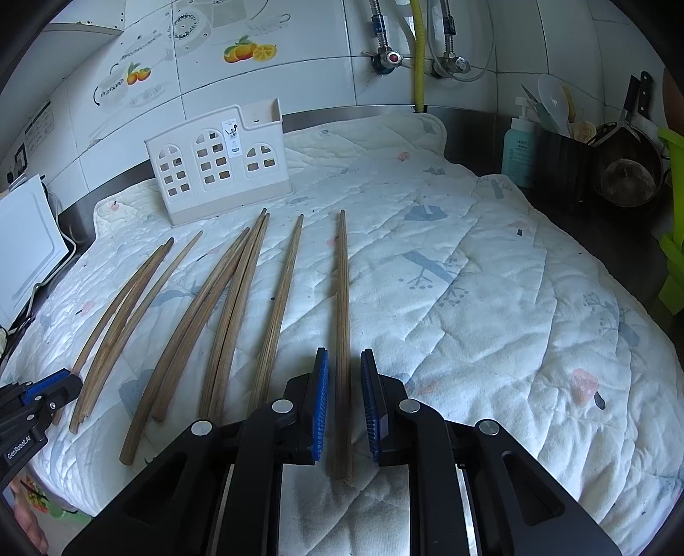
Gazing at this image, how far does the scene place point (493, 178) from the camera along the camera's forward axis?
0.969ft

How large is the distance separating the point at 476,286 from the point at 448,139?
1.422ft

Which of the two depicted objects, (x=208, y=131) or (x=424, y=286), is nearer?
(x=424, y=286)

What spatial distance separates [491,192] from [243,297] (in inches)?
12.08

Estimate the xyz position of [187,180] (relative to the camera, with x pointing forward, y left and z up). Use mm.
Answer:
(291, 209, 150)

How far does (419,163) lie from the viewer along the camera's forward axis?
0.419 metres

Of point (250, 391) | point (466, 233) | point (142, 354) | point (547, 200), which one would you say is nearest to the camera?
point (250, 391)

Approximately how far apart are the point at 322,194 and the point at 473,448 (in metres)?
0.324

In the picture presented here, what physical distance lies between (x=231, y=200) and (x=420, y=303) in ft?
0.955

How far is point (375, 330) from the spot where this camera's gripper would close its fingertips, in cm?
2.7

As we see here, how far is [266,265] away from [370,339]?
4.45 inches

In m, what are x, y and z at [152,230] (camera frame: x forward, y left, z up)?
(0.337, 0.304, 0.098)

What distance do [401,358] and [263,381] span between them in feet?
0.230

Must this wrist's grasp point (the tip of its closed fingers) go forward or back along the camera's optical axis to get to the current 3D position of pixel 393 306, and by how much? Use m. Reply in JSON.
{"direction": "forward", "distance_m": 0.027}

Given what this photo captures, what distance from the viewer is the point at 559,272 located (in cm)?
15.9

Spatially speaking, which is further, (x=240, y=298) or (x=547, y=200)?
(x=547, y=200)

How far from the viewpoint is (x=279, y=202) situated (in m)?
0.325

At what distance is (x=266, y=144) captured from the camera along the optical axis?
29.4cm

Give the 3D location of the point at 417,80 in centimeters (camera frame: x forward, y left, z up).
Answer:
(36.8, -14.7, 40.4)

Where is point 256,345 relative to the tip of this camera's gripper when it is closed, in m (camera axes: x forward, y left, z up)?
(0.015, 0.050, 0.005)

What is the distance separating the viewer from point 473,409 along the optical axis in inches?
3.83

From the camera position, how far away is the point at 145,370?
133 mm

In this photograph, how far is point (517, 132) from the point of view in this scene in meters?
0.302

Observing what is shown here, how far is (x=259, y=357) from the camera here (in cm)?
13.5

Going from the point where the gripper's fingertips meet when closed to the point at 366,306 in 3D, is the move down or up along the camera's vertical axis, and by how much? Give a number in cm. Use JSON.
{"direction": "up", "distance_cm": 2.7}

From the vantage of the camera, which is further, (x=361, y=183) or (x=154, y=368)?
(x=361, y=183)

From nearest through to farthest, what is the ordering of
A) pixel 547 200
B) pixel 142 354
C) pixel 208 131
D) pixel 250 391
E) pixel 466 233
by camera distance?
pixel 250 391 < pixel 142 354 < pixel 466 233 < pixel 208 131 < pixel 547 200
